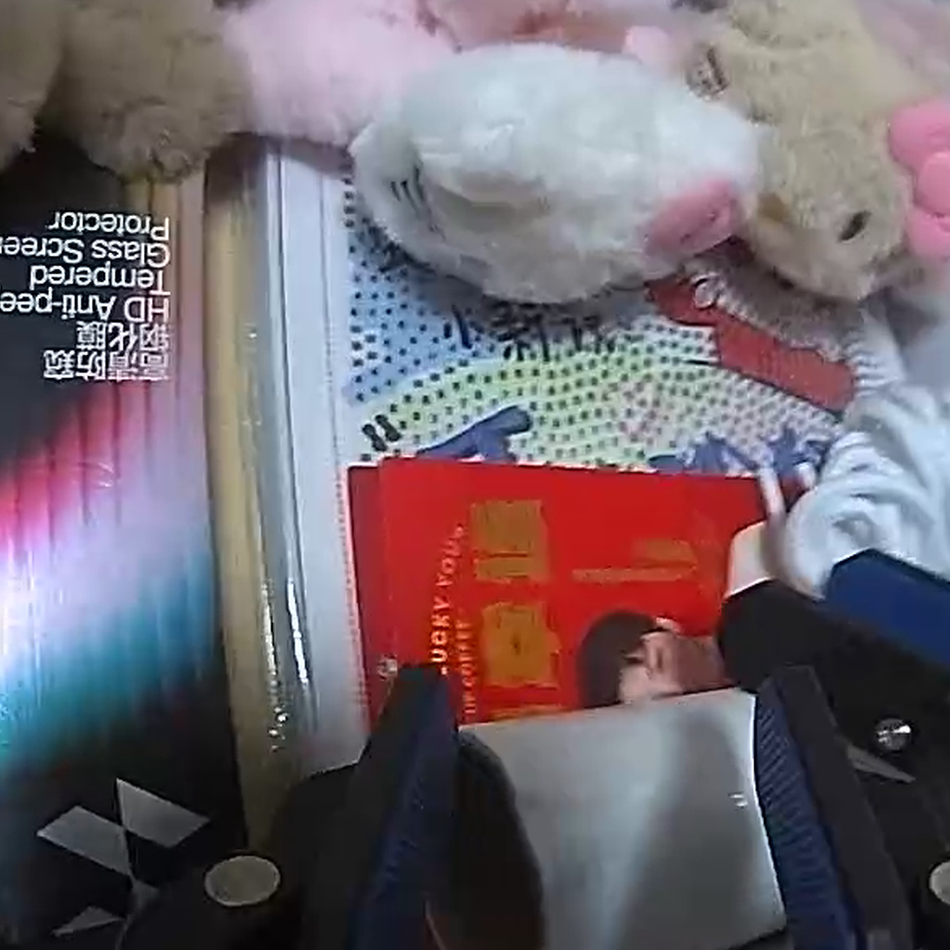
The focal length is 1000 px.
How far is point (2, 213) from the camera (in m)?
0.141
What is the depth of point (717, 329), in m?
0.224
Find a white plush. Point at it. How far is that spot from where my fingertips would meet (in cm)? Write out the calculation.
Where the fingertips would meet: at (594, 702), depth ≈ 13.1 cm
White plush: at (537, 171), depth ≈ 15.1 cm
Ahead = object depth − fingertip depth = 15.1 − 13.1 = 2.0 cm
Right of the fingertips ≈ -0.9 cm
Down from the fingertips ≈ -7.7 cm
Total distance = √(ahead² + right² + down²) = √(2.0² + (-0.9)² + (-7.7)²) = 8.0 cm
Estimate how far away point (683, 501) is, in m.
0.204
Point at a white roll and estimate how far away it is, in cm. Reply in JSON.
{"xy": [608, 843], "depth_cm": 12.6}
